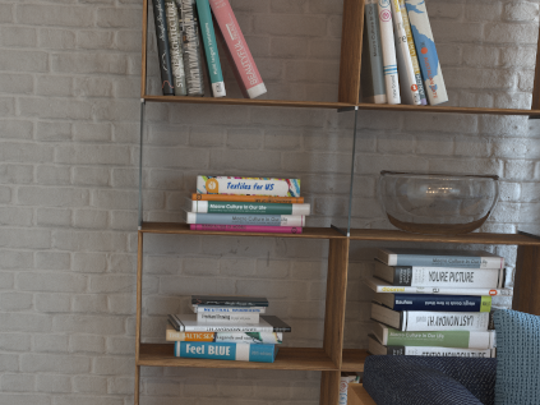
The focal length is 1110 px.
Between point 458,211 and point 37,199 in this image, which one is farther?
point 37,199

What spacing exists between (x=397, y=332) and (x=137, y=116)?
115 centimetres

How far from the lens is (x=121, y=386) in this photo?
3.93 metres

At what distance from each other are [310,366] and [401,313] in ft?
1.10

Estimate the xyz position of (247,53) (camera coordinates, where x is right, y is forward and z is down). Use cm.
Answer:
(-7, 358, -45)

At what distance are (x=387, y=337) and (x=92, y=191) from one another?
113cm

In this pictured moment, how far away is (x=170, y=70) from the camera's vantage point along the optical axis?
355 cm

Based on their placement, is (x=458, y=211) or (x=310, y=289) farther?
(x=310, y=289)

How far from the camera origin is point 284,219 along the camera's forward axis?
3.60 meters

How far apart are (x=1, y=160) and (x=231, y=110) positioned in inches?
31.6

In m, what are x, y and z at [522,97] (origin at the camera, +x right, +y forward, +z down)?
(0.86, 4.00, -0.35)

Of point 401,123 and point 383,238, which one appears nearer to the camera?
point 383,238

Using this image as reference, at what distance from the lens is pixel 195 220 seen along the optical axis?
3.56 meters

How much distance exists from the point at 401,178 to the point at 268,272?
0.61 meters

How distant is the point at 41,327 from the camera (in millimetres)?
3887

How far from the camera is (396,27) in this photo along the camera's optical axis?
361cm

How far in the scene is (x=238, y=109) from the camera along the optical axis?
12.8ft

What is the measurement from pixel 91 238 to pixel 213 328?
0.60 meters

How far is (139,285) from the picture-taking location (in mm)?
3515

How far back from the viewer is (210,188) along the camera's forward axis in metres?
3.58

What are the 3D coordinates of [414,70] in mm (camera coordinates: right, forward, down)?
(444, 3613, -396)
